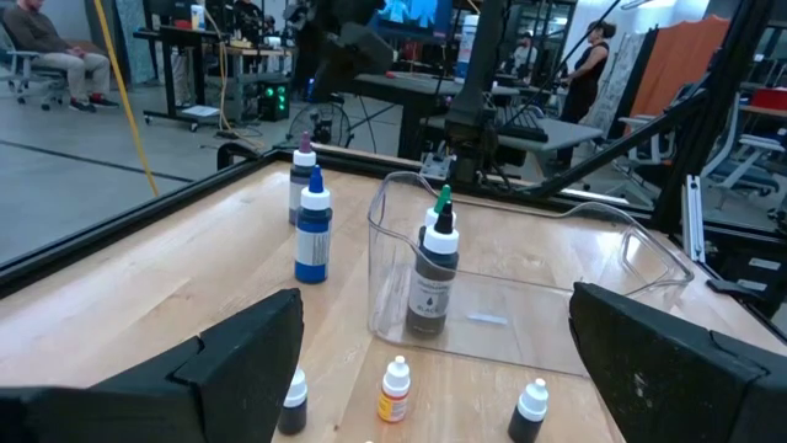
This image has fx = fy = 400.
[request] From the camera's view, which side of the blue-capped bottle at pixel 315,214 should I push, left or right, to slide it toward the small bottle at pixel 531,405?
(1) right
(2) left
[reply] 2
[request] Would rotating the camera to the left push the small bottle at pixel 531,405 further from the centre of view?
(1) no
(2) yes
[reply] 2
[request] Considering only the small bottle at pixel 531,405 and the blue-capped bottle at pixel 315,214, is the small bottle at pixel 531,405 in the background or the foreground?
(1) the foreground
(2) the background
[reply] 1
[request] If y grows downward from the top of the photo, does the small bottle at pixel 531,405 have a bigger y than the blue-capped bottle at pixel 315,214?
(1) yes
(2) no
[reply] 1
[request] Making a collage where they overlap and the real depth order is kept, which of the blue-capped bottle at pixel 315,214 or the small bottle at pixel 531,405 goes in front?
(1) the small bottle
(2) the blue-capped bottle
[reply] 1
